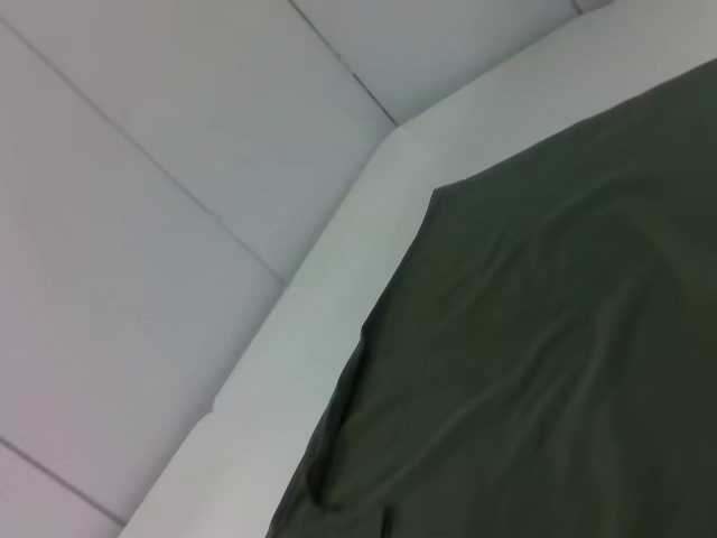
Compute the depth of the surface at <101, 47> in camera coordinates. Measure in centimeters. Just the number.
88.6
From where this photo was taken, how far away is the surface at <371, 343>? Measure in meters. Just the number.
0.649
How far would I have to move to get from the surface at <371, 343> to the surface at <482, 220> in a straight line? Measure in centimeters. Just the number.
16.3
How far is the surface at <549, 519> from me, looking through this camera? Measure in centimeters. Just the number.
35.3
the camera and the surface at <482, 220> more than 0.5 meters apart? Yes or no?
yes
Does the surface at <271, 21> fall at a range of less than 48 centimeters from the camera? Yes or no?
no
